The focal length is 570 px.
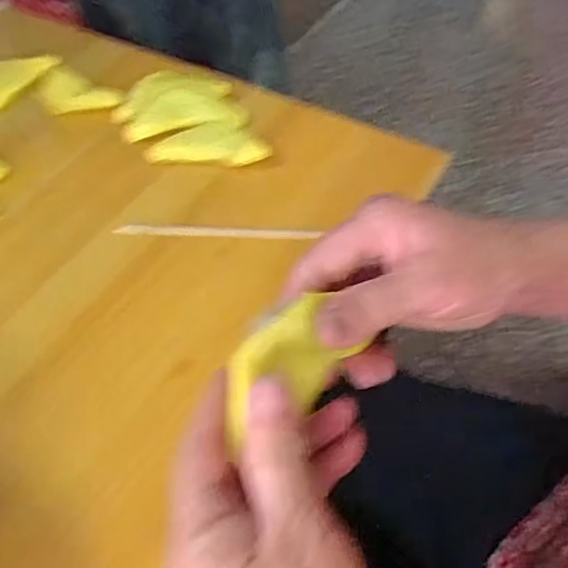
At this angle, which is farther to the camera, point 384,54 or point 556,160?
point 384,54

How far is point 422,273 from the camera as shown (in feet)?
0.82

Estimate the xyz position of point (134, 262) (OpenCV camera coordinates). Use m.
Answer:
(-0.120, -0.017, 0.454)

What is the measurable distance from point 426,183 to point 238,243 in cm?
22.2

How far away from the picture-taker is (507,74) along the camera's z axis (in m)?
1.38

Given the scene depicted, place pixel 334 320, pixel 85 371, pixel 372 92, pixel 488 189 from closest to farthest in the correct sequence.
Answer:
pixel 334 320 < pixel 85 371 < pixel 488 189 < pixel 372 92

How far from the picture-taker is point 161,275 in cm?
44.1

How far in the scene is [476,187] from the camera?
118.0 centimetres

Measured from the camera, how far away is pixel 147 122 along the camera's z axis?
534 mm

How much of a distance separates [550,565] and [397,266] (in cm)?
20.7

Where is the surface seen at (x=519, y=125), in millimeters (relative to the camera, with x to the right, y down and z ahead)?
(530, -357, 1277)

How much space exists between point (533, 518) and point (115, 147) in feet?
1.50

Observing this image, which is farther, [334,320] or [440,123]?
[440,123]

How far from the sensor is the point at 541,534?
346mm

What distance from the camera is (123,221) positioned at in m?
0.48

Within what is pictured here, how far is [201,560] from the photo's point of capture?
184 millimetres

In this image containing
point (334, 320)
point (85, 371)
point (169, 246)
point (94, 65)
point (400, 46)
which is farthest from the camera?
point (400, 46)

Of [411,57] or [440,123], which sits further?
[411,57]

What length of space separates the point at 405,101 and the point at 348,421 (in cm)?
121.0

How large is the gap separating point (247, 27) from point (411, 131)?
64.2 centimetres

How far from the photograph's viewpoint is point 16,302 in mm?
446

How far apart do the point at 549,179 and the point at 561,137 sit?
149mm

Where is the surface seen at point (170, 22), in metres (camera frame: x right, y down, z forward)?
(-0.165, -0.380, 0.823)
